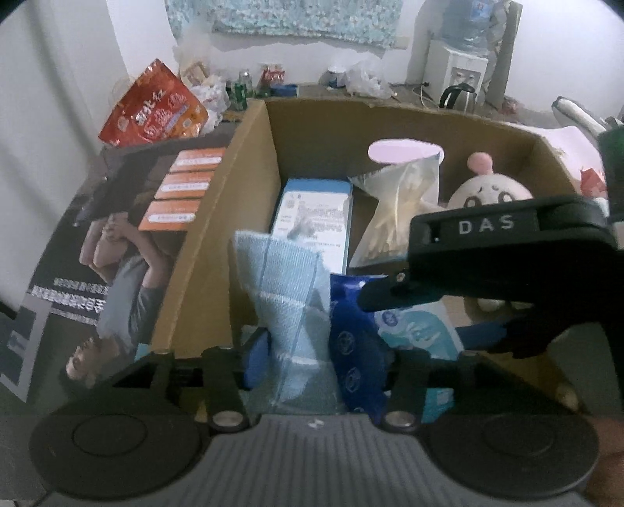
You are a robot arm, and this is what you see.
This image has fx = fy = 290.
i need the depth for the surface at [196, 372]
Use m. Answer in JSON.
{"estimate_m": 0.089}

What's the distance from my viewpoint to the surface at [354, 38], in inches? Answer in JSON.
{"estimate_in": 46.5}

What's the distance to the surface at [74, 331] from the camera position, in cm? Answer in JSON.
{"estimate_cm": 27.3}

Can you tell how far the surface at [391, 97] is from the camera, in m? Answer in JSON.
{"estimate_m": 1.338}

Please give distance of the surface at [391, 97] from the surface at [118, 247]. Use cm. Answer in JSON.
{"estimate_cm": 147.7}

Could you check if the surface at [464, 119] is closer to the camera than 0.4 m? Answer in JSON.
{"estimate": true}

